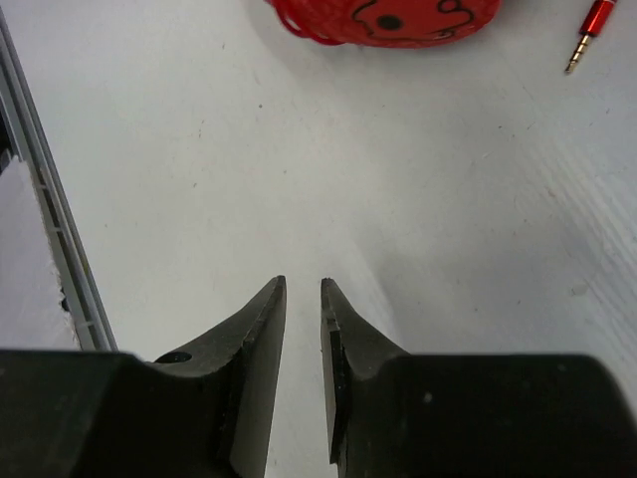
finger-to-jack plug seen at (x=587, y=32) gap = 6.0 inches.
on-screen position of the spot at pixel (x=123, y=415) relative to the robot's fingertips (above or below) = Below.
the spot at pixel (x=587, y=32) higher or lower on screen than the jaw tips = Higher.
